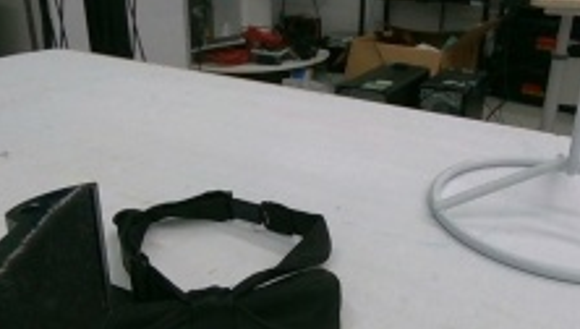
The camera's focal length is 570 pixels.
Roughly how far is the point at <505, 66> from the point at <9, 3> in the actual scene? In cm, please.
About 222.6 cm apart.
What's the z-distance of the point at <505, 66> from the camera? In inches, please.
Close to 110.7 in.
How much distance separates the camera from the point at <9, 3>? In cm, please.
That's 217.6 cm.
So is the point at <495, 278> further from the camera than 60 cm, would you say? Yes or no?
no
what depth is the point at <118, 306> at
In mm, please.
I'd estimate 202 mm.
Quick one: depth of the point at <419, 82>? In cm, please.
Looks like 183.0 cm.
